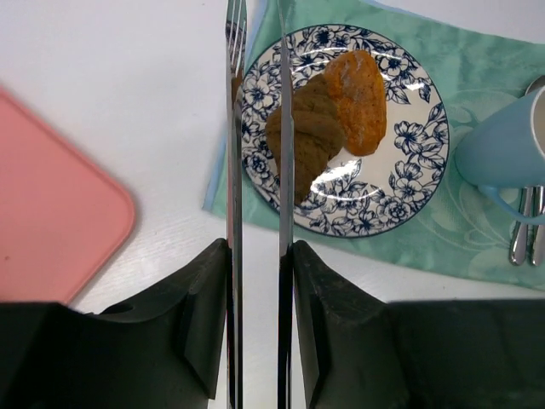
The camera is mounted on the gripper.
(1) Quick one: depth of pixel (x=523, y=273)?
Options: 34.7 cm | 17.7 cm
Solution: 34.7 cm
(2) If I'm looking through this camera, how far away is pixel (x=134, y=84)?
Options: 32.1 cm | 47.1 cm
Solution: 32.1 cm
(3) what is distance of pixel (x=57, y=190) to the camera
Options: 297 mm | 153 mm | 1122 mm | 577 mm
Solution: 297 mm
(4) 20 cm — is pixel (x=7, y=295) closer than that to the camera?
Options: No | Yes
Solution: No
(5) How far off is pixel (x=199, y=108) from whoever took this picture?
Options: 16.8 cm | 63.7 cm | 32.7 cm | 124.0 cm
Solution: 32.7 cm
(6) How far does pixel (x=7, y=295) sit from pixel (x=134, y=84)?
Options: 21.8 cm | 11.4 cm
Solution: 21.8 cm
